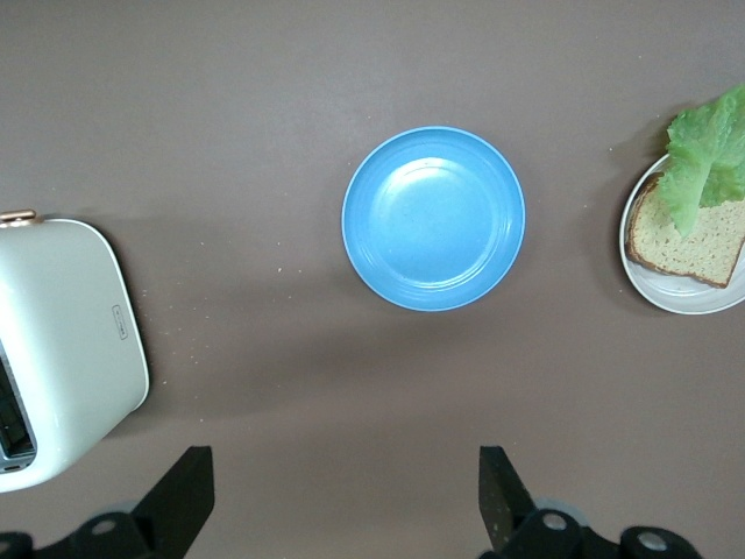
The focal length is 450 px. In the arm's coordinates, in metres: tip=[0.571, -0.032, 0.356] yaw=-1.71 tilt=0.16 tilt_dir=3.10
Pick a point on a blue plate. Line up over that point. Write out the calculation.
Blue plate: pixel (433, 214)
Spot straight below the gripper: (361, 265)
Gap right in the picture ≈ 0.080 m
Gap up in the picture ≈ 0.053 m
Picture right, in the arm's axes = (cos(yaw), sin(yaw)) = (cos(-1.71), sin(-1.71)) = (-0.139, -0.990)
Picture up, in the arm's axes = (-sin(yaw), cos(yaw)) = (0.990, -0.139)
Move = gap right · picture right + gap up · picture up = 0.080 · (-0.139, -0.990) + 0.053 · (0.990, -0.139) = (0.041, -0.087) m
Goal = tip + move = (0.571, -0.032) + (0.041, -0.087) = (0.612, -0.119) m
Length of the move = √(0.041² + (-0.087)²) = 0.096 m
Already lined up (within 0.02 m)? 0.096 ≥ 0.02, so no
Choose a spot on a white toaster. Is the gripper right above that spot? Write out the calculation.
White toaster: pixel (73, 373)
Spot straight below the gripper: (361, 265)
Gap right in the picture ≈ -0.256 m
Gap up in the picture ≈ -0.067 m
Picture right, in the arm's axes = (cos(yaw), sin(yaw)) = (cos(-1.71), sin(-1.71)) = (-0.139, -0.990)
Picture up, in the arm's axes = (-sin(yaw), cos(yaw)) = (0.990, -0.139)
Move = gap right · picture right + gap up · picture up = -0.256 · (-0.139, -0.990) + (-0.067) · (0.990, -0.139) = (-0.031, 0.263) m
Goal = tip + move = (0.571, -0.032) + (-0.031, 0.263) = (0.540, 0.231) m
Length of the move = √((-0.031)² + 0.263²) = 0.265 m
Lined up (within 0.02 m)? 0.265 ≥ 0.02, so no
